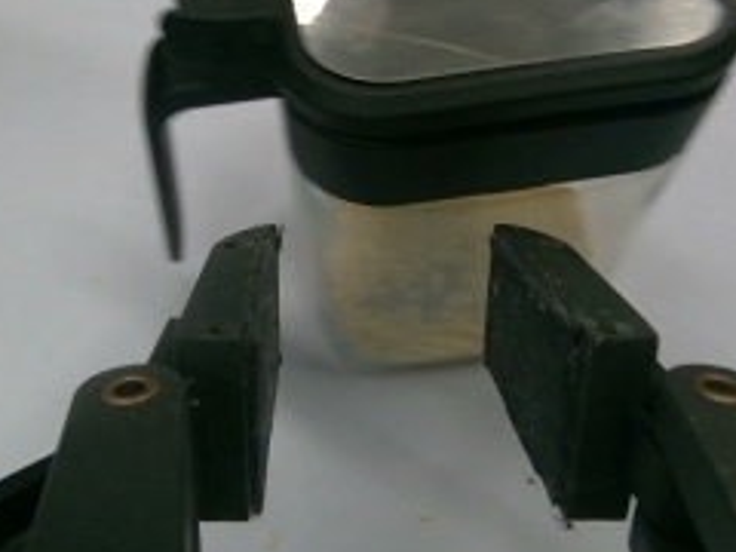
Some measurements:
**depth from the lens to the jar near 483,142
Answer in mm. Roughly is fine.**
About 100 millimetres

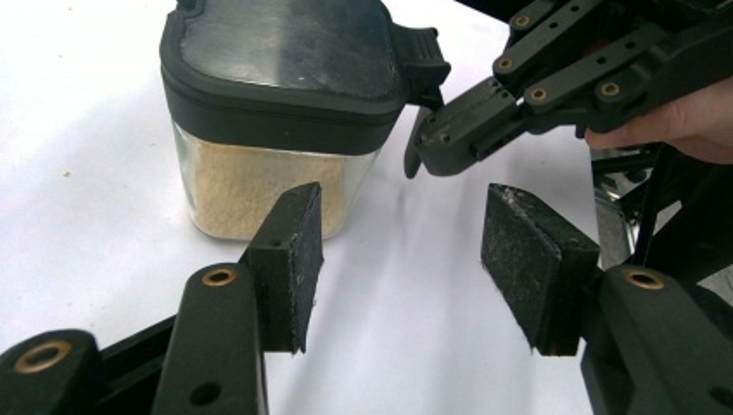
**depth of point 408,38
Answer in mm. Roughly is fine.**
About 147 millimetres

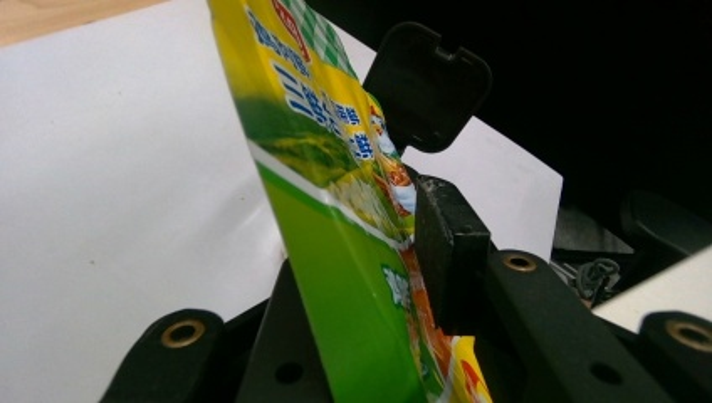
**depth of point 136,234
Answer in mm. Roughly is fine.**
About 246 millimetres

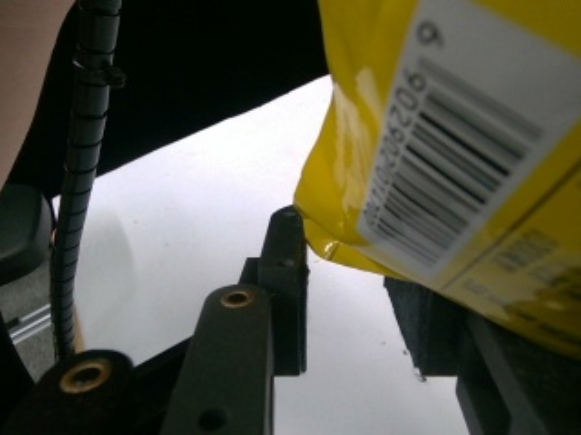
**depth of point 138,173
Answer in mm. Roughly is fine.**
About 380 millimetres

